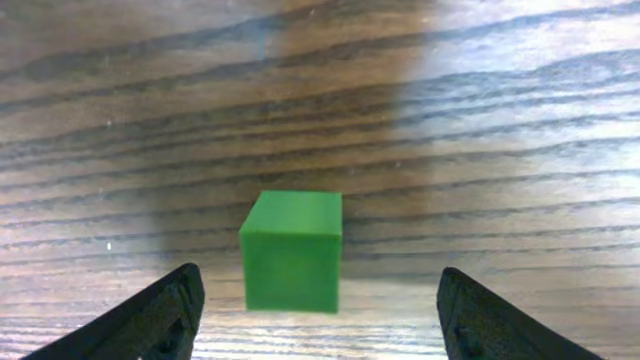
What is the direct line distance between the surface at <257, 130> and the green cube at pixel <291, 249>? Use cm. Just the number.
3.9

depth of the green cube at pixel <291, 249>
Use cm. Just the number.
8.4

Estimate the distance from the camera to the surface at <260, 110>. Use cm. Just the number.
9.8

